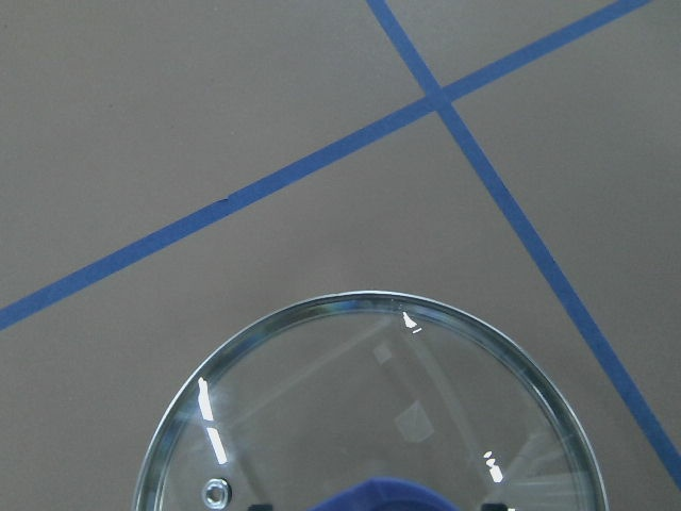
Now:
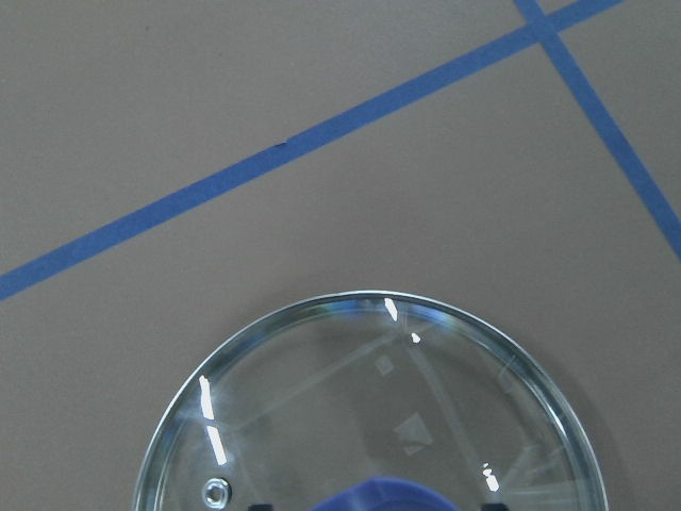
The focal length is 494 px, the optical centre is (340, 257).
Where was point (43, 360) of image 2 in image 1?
[23, 386]
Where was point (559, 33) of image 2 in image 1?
[452, 103]
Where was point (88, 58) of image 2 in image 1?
[61, 131]
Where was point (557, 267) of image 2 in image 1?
[451, 295]
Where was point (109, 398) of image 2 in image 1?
[79, 416]
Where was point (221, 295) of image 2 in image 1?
[174, 327]
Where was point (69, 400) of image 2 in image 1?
[46, 419]
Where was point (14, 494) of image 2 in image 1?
out of view
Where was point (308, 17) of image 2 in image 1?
[245, 94]
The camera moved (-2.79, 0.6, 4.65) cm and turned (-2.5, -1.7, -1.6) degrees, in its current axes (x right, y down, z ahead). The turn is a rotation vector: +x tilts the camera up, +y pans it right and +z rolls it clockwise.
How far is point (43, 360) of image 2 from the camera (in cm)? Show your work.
Match in image 1: (23, 386)
Lens distortion: small
Without the rotation = (23, 386) rotated by (2.5, 1.7, 1.6) degrees = (43, 353)
Disparity in y = 353 - 360 = -7 px, too small to triangulate
Depth ≈ 20.5 cm
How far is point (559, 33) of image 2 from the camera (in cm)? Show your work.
Match in image 1: (452, 103)
Lens distortion: small
Without the rotation = (452, 103) rotated by (2.5, 1.7, 1.6) degrees = (474, 81)
Disparity in x = 474 - 559 = -85 px
Pixels from centre = 474 - 340 = 134 px
Depth = (focal length · move right - pixels from centre · move ahead) / disparity = (494 · (-2.79) - 134 · 4.65) / (-85) = (-1378.26 - 623.1) / (-85) = -2001.36 / (-85) = 23.5 cm
